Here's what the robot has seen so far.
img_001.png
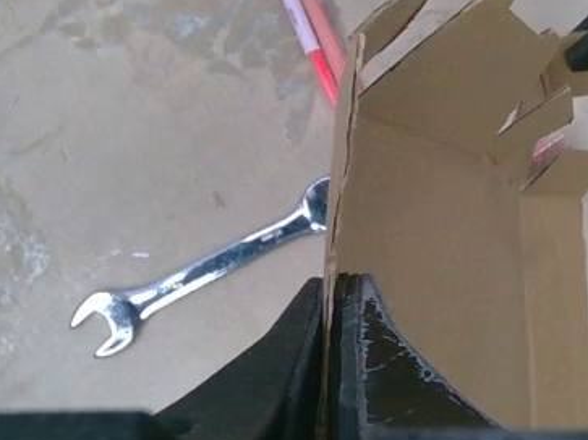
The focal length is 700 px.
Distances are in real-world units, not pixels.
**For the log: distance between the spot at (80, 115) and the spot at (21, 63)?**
4.8 centimetres

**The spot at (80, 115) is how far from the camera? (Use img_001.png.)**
42.0 centimetres

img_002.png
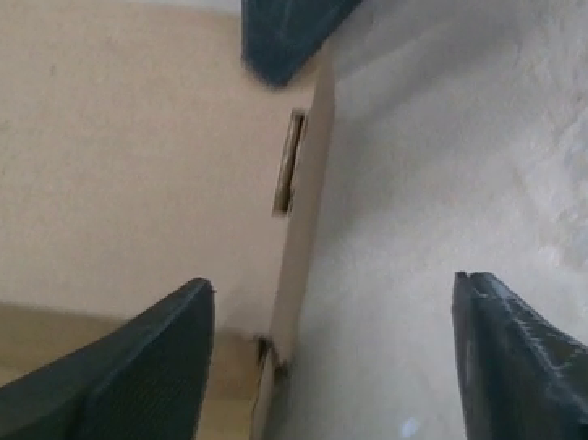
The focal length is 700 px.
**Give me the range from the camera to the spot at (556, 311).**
21.1 centimetres

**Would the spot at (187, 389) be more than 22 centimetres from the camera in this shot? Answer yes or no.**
no

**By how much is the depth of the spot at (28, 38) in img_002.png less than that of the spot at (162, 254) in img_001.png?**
21.1 centimetres

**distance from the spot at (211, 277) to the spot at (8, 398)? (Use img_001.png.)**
12.6 centimetres

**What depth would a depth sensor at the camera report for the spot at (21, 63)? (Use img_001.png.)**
42.7 centimetres

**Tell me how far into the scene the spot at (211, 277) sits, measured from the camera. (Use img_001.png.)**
40.2 centimetres

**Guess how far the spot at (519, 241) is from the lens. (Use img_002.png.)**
22.0 centimetres

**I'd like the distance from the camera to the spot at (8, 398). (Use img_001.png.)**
40.5 centimetres

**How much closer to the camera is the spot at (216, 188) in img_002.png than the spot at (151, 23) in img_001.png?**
24.9 centimetres

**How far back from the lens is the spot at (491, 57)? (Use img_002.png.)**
24.7 centimetres

